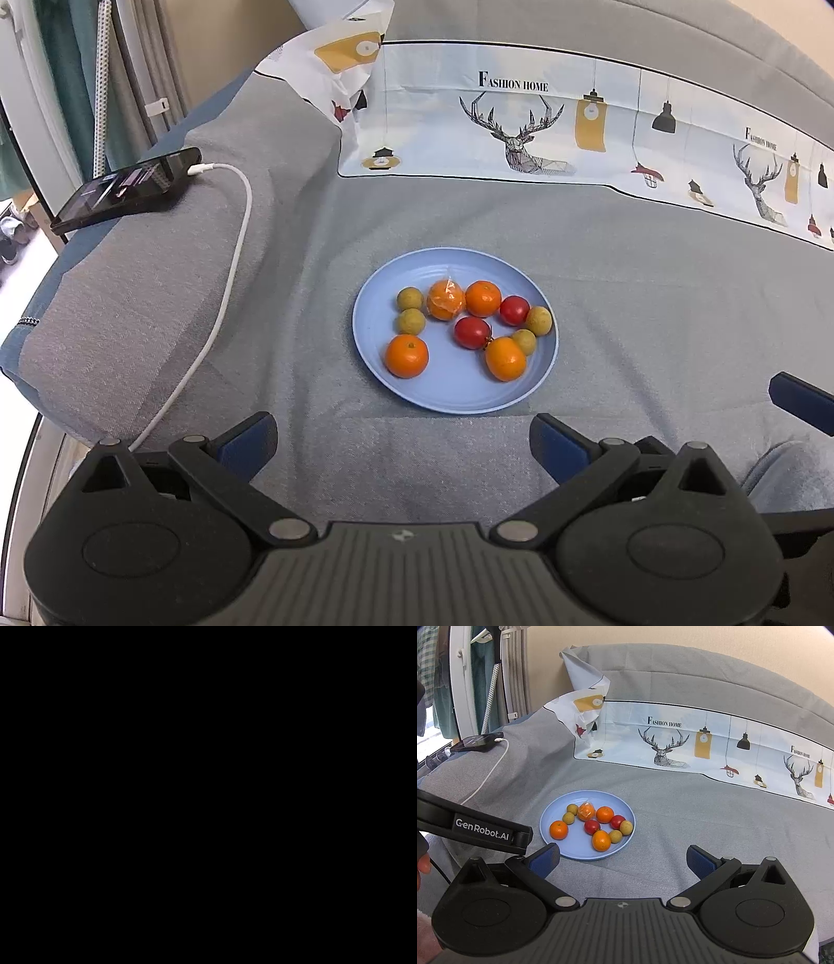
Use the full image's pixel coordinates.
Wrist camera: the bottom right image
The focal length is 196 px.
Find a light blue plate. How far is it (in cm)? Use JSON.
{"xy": [547, 813], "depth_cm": 40.4}
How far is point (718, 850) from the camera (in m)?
0.370
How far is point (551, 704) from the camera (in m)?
0.558
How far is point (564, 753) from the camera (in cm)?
57.1
